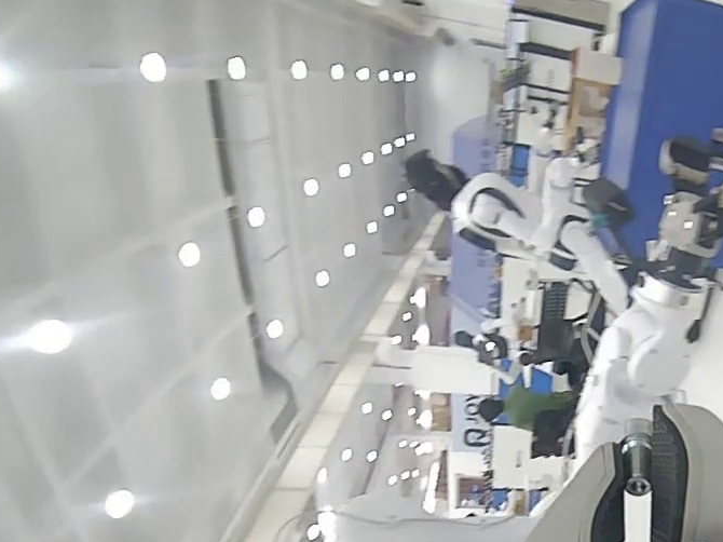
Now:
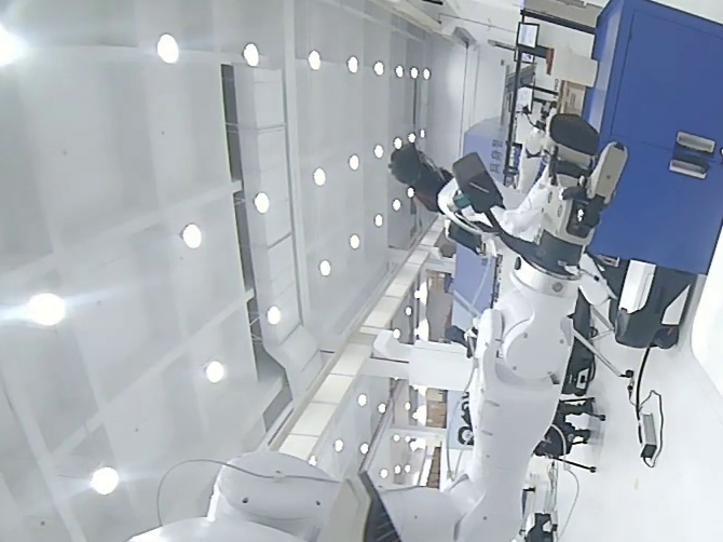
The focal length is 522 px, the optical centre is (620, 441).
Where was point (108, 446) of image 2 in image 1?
[120, 469]
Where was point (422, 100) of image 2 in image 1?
[408, 104]
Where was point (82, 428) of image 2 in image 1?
[94, 453]
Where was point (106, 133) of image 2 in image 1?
[97, 155]
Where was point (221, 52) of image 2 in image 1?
[207, 67]
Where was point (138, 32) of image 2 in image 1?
[123, 53]
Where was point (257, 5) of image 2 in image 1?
[239, 19]
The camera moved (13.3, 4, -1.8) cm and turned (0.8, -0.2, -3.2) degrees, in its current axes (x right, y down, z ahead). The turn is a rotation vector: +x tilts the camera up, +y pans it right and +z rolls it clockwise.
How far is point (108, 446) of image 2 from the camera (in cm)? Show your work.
Same point in image 1: (120, 469)
Lens distortion: too large to triangulate
Depth ≈ 376.2 cm
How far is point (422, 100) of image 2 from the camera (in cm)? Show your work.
Same point in image 1: (408, 104)
Lens distortion: too large to triangulate
Depth ≈ 667.7 cm
